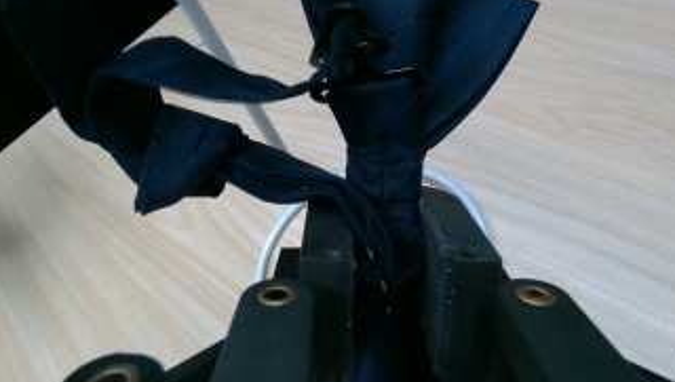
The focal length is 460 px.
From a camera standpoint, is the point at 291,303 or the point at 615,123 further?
the point at 615,123

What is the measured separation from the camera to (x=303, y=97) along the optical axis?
1.210ft

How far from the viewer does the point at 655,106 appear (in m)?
0.258

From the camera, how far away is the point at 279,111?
1.215 feet

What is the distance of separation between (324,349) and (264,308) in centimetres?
1.6

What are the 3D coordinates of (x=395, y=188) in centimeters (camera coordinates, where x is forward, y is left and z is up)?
(9.3, -1.2, 0.0)

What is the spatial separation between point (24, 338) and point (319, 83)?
0.333m

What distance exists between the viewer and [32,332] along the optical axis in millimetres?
316

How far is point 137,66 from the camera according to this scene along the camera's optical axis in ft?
0.294

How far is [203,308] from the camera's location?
0.914 feet

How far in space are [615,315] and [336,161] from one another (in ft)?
0.608

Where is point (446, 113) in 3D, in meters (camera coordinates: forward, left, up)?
(0.093, -0.022, 0.016)

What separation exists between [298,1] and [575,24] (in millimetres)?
258

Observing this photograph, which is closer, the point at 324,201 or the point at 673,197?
the point at 324,201

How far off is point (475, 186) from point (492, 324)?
0.666 ft

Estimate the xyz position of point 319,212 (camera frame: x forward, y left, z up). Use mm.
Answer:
(93, 4, -4)

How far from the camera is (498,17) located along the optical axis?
0.088 metres

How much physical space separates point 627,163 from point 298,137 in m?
0.211

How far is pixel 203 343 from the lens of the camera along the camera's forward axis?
26.5 cm

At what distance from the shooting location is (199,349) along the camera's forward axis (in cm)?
26.3

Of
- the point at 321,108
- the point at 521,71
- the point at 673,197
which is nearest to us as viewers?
the point at 673,197

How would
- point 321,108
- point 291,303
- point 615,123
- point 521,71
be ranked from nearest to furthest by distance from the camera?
point 291,303 < point 615,123 < point 521,71 < point 321,108

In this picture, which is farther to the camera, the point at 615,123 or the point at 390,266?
the point at 615,123
